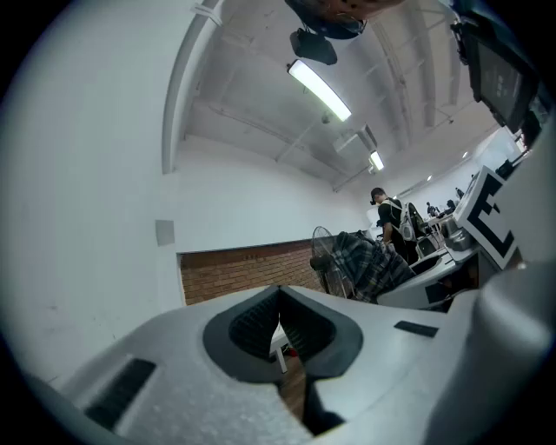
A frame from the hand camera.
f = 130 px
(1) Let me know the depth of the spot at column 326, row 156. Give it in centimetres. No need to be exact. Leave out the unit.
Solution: 290
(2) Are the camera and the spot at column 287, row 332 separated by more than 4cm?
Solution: Yep
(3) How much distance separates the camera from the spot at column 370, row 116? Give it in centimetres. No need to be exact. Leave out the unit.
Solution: 188
